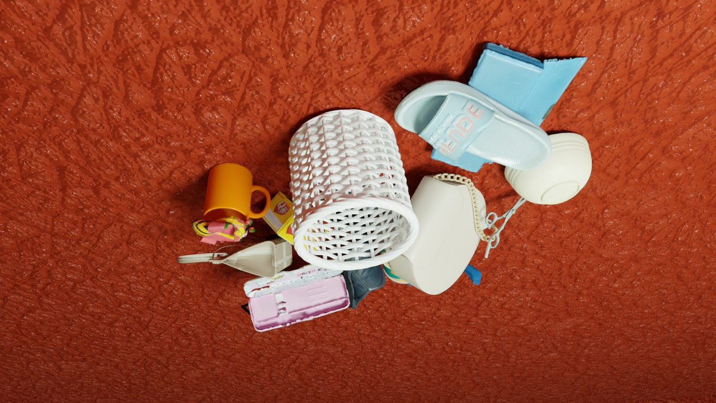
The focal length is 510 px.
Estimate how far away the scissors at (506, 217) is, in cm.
98.2
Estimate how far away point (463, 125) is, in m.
0.72
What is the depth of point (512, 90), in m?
0.77
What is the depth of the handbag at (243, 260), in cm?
95.2
